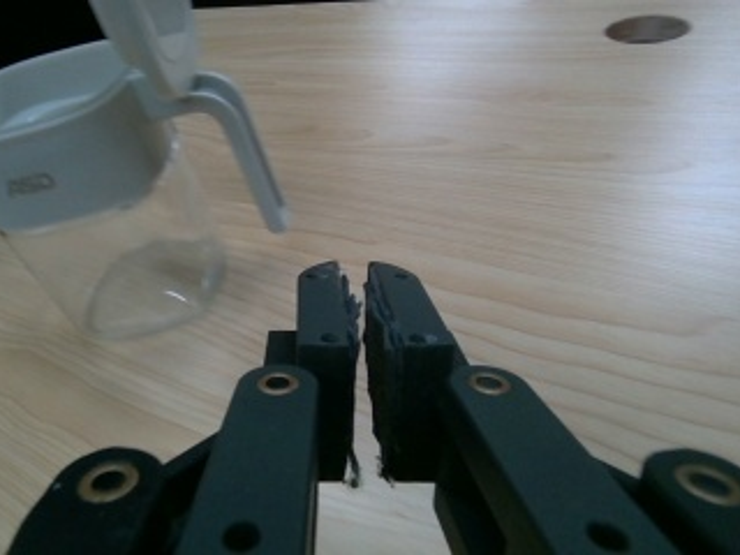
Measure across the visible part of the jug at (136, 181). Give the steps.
True size ~ 11.9 cm
Endpoints: (47, 56), (214, 289)
Size in the image = sqrt((214 - 47)**2 + (289 - 56)**2) = 287 px
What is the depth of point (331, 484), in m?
0.159
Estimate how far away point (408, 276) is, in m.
0.097
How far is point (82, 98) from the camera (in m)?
0.208
